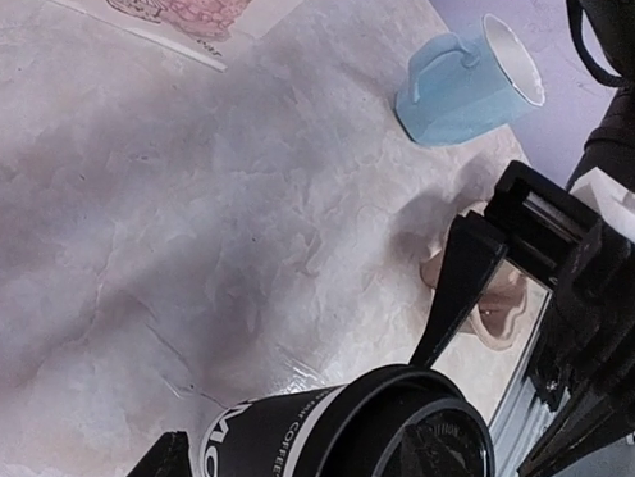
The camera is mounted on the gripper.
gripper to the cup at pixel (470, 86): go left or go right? Right, as far as I can tell.
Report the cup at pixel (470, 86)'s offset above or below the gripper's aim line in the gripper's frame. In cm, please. 4.7 centimeters up in the tool frame.
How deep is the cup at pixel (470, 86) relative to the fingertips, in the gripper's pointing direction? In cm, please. Still 25.2 centimeters.
